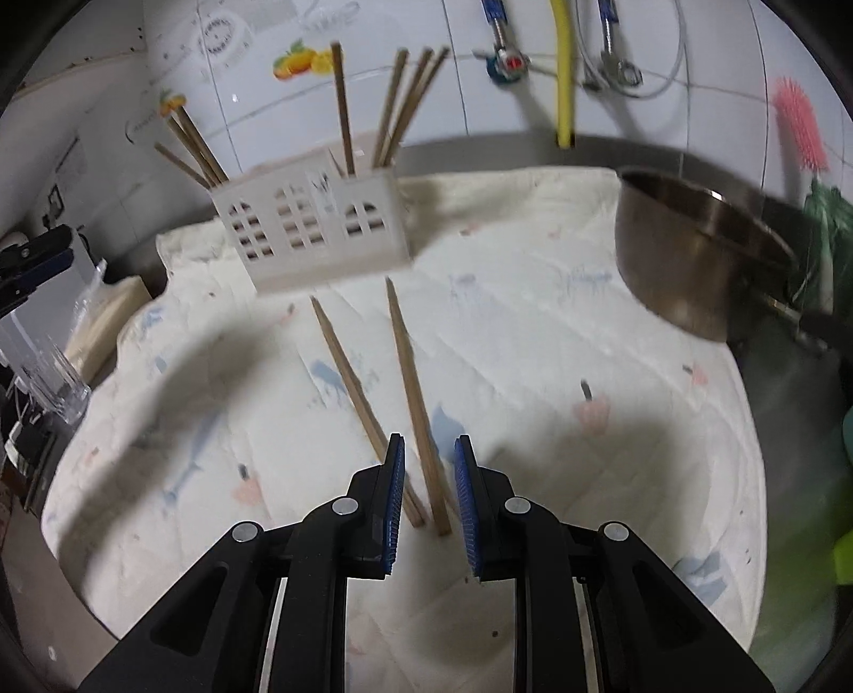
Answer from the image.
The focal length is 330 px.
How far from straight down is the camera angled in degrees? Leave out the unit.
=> 48
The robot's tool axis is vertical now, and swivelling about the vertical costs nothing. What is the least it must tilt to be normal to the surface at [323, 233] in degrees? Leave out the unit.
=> 90
